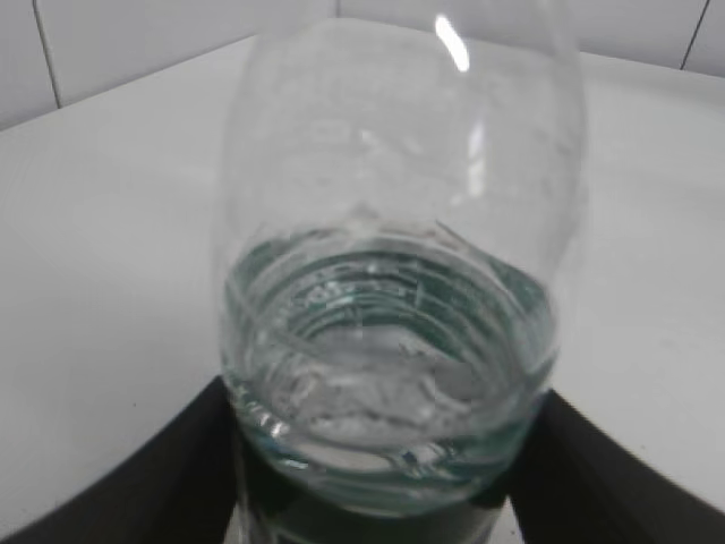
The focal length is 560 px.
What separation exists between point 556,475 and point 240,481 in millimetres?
60

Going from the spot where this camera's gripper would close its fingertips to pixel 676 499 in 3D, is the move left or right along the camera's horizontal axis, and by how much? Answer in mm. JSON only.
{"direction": "right", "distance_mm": 39}

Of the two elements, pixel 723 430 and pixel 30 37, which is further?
pixel 30 37

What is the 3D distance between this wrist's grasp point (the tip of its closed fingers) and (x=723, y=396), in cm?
17.9

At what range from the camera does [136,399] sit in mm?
208

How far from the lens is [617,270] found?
0.29 meters

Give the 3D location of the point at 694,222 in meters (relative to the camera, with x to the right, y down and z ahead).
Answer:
(0.202, -0.019, 0.342)

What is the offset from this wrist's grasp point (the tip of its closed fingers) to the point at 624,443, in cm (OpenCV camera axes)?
(9.2, 3.3, 8.3)

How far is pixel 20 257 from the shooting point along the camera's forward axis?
273 millimetres

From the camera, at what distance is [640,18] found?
0.62 meters

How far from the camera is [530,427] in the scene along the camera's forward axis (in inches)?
4.00

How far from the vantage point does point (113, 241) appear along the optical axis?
0.29 meters

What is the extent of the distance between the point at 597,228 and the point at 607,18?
42.1 centimetres

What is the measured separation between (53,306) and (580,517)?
23.4cm

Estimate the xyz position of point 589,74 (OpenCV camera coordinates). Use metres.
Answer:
(0.234, -0.185, 0.579)

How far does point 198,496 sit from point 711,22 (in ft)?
2.29

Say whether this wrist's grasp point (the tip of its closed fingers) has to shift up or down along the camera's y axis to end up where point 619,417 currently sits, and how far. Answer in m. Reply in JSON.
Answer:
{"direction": "down", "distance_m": 0.027}

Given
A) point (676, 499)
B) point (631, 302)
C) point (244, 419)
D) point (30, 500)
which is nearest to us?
point (676, 499)

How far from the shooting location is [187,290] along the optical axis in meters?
0.26

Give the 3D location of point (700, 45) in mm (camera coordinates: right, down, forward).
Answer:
(365, -224, 607)

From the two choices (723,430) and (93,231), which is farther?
(93,231)

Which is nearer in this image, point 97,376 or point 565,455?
point 565,455

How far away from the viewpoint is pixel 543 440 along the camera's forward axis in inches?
3.78

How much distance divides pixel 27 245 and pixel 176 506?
0.817ft

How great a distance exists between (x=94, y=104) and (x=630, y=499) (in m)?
0.46

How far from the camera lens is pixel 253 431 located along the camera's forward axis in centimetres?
10.1

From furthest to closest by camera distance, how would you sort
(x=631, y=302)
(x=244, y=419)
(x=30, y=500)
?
(x=631, y=302) > (x=30, y=500) > (x=244, y=419)
